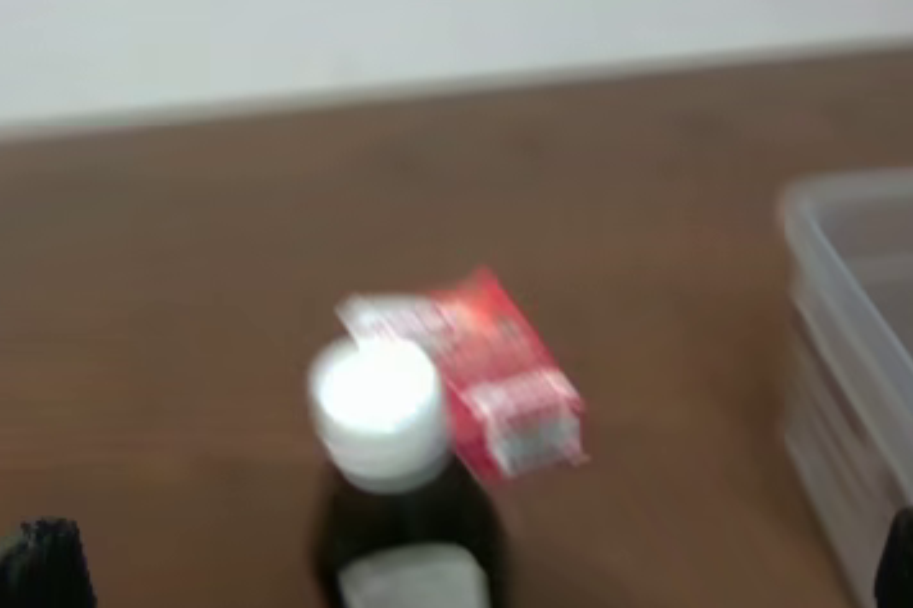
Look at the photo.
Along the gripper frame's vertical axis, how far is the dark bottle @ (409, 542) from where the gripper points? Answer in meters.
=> down: 0.082
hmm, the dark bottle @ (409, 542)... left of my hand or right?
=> left
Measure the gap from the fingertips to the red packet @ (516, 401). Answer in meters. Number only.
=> 0.202
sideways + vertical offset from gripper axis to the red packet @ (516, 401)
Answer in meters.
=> right: 0.020; down: 0.103
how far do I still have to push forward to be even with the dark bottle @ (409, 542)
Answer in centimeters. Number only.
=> 8.5
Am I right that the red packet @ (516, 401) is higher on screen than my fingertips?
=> yes
